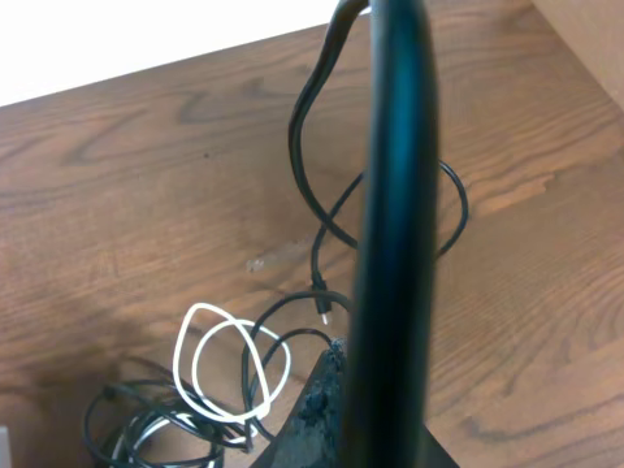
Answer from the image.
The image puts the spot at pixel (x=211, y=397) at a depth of forty-one centimetres.
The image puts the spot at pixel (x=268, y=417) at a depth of forty centimetres.
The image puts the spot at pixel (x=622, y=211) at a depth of forty-eight centimetres.
